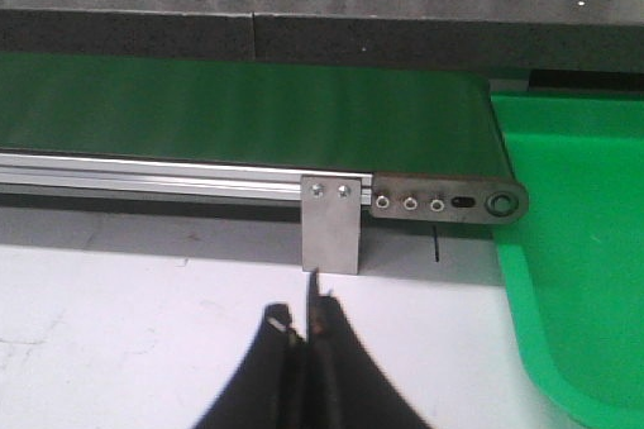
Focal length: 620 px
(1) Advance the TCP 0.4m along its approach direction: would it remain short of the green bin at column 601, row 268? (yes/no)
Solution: no
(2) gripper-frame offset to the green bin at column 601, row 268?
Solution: It's 0.180m to the right, 0.112m down and 0.235m forward in the gripper's frame.
